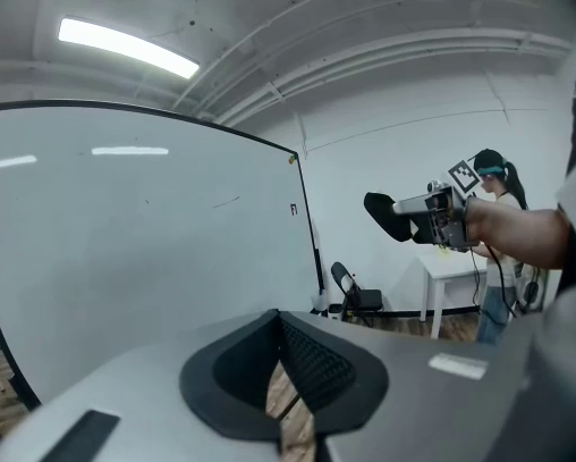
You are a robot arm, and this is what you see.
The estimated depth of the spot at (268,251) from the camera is 2 feet.
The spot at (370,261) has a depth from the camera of 6 feet.
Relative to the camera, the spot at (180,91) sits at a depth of 6 feet.
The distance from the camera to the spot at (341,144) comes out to 6 feet.
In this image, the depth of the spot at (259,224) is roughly 2 feet.
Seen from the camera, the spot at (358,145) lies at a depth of 6 feet.
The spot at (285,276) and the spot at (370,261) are 5 feet apart.
